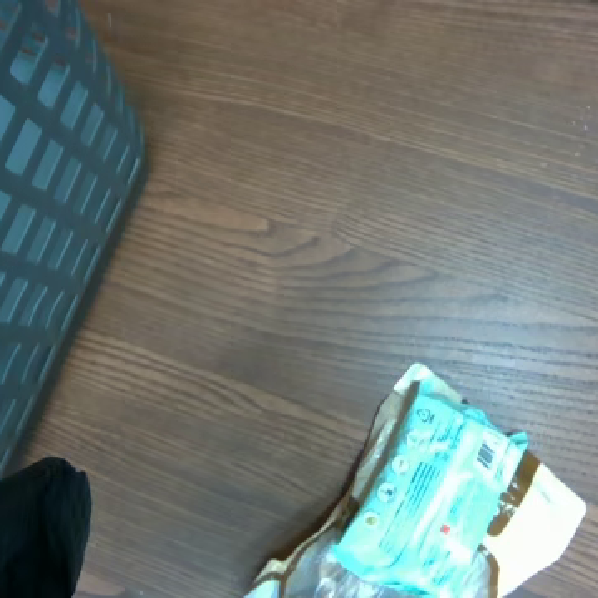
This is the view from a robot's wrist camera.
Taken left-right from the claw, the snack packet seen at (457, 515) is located 7.3 cm right.
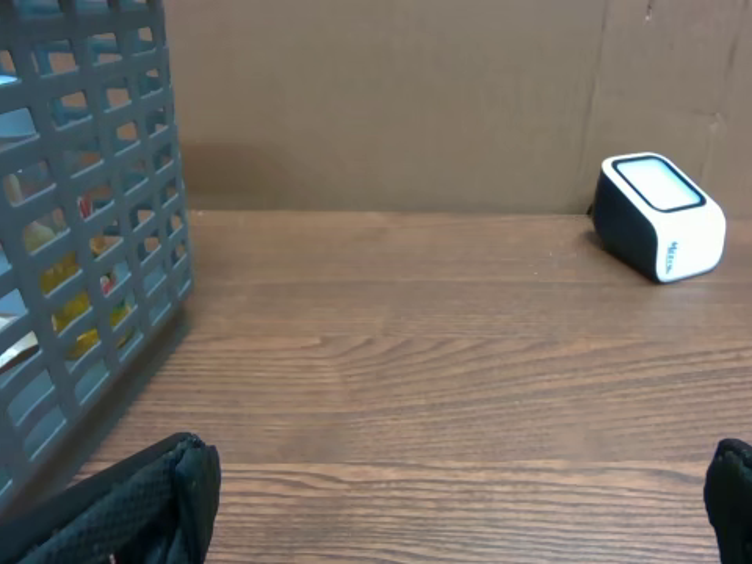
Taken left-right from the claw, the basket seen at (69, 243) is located 18.4 cm left.
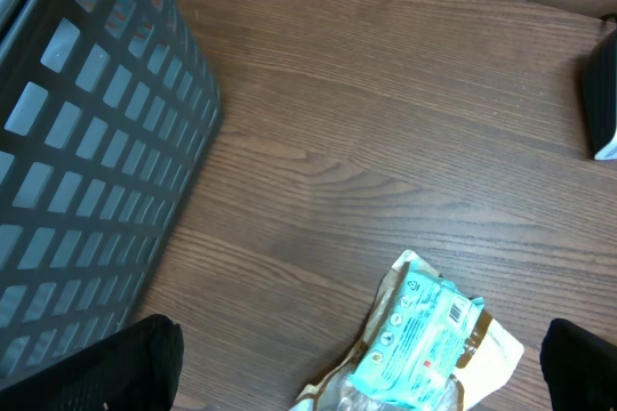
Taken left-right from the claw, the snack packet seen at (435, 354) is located 7.3 cm right.
